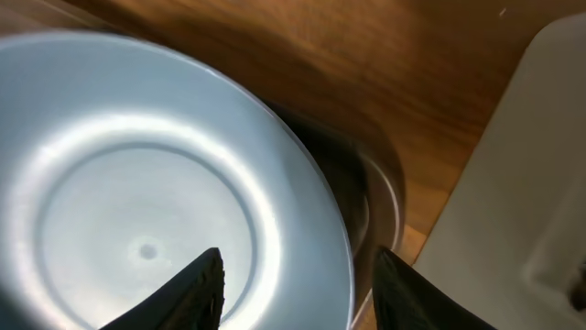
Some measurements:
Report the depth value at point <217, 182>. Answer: 16.0 cm
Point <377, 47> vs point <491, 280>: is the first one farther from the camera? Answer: yes
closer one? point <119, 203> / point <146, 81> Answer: point <146, 81>
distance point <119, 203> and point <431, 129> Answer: 17.5 cm
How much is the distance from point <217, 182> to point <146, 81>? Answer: 6.1 cm
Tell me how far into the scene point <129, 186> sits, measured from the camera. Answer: 15.8 cm
